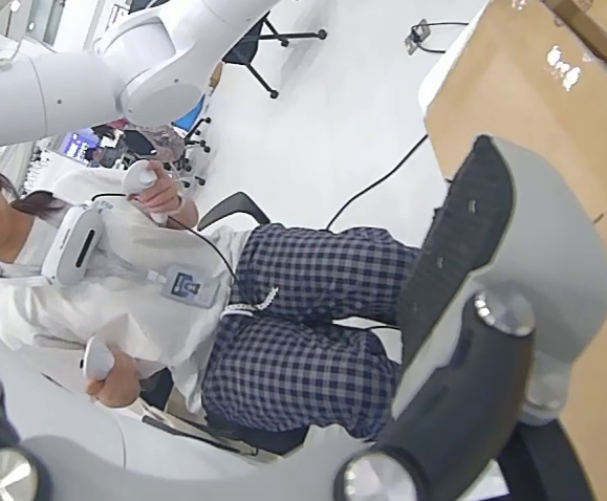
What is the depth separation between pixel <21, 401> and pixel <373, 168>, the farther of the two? 4.9 feet
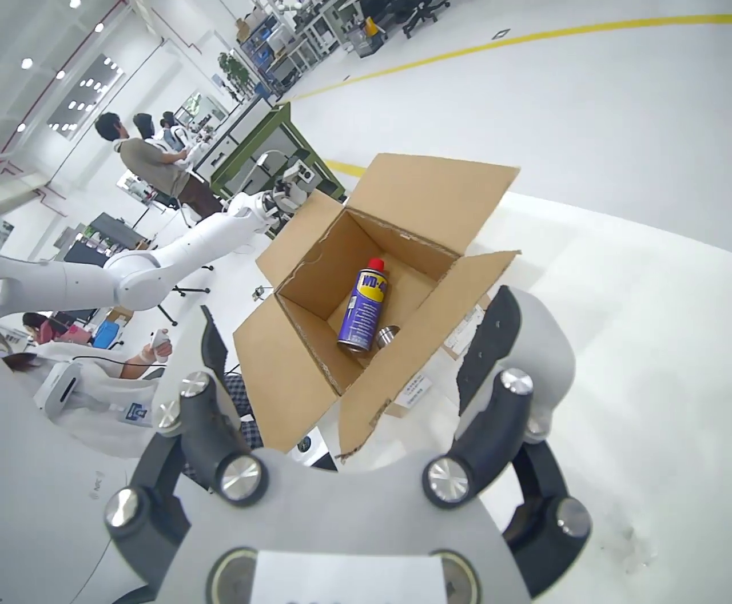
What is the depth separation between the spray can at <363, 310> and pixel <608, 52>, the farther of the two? 2.6 feet
